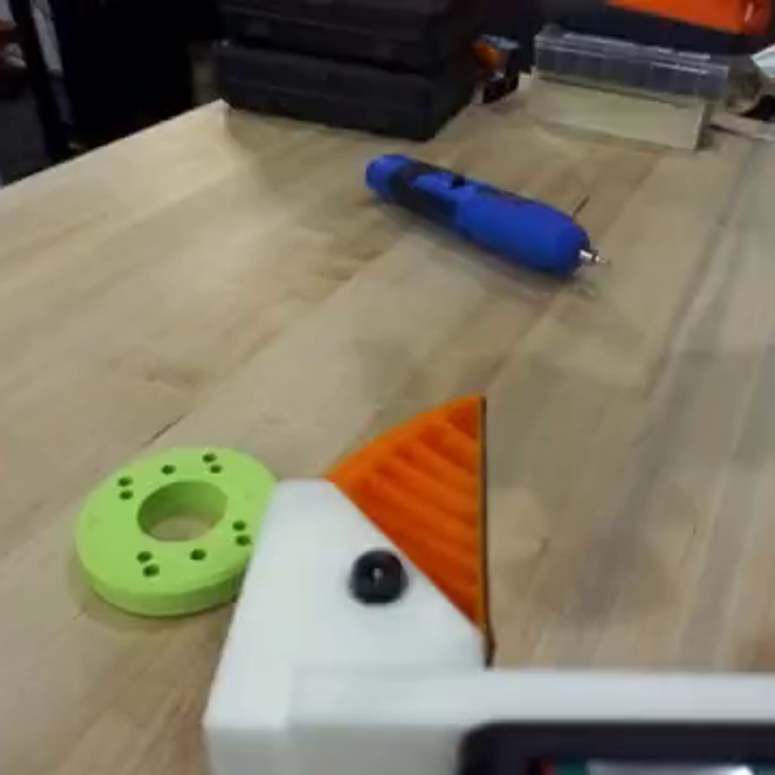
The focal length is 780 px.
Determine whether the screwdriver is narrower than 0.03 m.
Nope.
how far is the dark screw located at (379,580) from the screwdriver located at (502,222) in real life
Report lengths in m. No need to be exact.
Approximately 0.47 m.
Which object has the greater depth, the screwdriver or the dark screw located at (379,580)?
The screwdriver.
